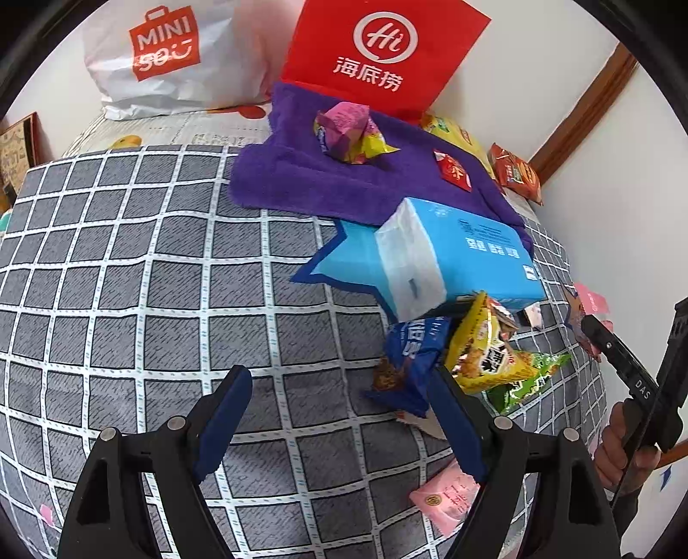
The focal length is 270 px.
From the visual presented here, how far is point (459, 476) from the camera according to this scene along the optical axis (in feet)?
0.444

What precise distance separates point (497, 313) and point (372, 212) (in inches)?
5.10

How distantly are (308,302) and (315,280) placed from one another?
1.8cm

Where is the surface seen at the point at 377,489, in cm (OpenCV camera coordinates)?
(2.4, 11.6, 13.0)

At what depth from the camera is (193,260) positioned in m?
0.161

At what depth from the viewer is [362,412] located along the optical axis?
152 mm

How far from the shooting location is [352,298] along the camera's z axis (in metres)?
0.191

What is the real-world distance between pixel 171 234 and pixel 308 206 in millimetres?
109

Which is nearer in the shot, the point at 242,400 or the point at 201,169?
the point at 242,400

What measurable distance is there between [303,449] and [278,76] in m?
0.435

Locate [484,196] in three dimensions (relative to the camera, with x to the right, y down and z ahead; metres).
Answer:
(0.226, -0.159, 0.345)

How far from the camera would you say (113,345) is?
0.115 m

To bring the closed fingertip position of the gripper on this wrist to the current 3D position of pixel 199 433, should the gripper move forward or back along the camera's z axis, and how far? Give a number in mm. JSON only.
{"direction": "back", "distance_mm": 67}

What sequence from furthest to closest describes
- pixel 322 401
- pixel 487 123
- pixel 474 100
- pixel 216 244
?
1. pixel 487 123
2. pixel 474 100
3. pixel 216 244
4. pixel 322 401

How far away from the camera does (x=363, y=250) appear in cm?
21.6

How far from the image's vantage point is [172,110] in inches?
8.97

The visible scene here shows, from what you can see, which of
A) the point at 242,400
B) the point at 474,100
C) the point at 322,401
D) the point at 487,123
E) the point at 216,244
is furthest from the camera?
the point at 487,123

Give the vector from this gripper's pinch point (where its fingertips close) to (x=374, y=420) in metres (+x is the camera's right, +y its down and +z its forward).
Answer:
(0.022, 0.040, 0.020)

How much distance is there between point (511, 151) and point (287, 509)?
0.807m

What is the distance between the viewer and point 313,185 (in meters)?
0.188

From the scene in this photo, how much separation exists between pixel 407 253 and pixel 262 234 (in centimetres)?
10.9

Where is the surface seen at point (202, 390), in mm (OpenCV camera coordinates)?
(-77, 51, 128)

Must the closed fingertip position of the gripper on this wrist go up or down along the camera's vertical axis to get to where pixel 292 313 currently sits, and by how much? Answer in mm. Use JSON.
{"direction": "up", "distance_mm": 25}

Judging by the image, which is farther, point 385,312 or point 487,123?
point 487,123

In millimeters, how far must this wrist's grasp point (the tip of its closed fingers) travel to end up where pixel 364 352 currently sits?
47

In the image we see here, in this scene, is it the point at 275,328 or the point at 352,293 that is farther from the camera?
the point at 352,293

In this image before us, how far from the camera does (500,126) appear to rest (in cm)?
44.3
